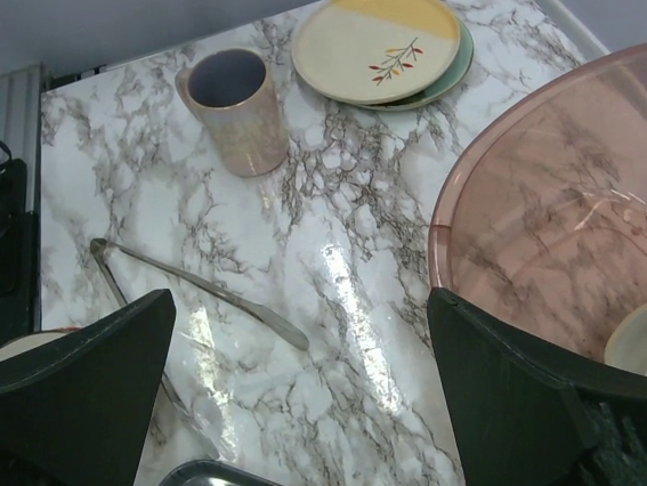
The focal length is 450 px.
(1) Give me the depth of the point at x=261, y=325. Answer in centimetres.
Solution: About 44.4 cm.
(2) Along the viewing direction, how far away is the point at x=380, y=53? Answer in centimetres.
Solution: About 55.2 cm.
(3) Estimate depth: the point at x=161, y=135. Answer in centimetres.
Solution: About 57.9 cm.
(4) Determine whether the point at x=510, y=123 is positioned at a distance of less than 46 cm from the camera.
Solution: Yes.
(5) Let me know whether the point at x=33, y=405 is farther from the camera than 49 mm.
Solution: Yes.
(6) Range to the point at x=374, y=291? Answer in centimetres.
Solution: About 44.7 cm.
